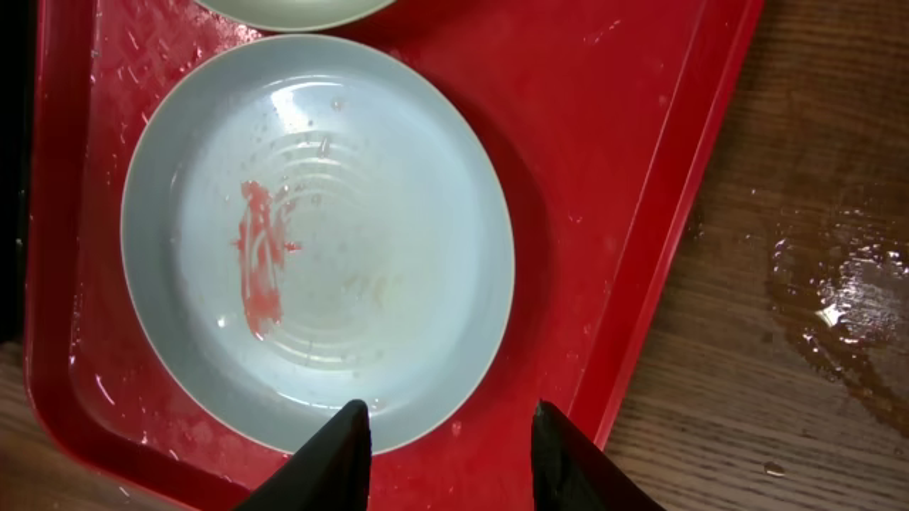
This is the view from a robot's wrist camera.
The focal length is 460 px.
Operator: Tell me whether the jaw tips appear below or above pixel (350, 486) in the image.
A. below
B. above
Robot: B.
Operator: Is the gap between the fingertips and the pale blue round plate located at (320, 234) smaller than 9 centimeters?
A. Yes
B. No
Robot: B.
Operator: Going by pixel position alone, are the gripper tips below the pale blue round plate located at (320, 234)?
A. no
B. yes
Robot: B.
